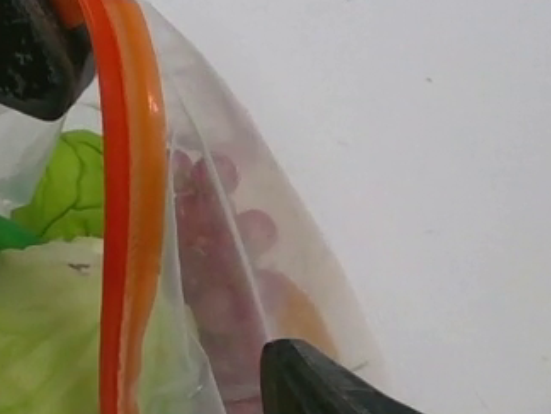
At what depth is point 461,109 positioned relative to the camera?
476 millimetres

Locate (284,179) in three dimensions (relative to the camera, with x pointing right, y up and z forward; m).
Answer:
(0.003, 0.015, 0.428)

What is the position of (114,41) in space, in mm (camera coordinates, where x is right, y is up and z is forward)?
(-29, 29, 130)

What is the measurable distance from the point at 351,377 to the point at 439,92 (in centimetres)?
38.0

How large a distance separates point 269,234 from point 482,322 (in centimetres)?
12.1

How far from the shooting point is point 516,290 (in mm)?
425

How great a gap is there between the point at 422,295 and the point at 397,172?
75 mm

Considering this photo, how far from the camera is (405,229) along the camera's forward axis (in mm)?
429

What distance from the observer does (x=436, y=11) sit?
0.510 meters

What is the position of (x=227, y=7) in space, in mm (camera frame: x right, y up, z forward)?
(-33, 126, 478)

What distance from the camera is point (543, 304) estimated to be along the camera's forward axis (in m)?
0.425

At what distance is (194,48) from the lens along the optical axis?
1.490 feet

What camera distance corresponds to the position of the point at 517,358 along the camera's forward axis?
1.333ft

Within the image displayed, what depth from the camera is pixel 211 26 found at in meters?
0.469

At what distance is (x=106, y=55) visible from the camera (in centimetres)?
13.1
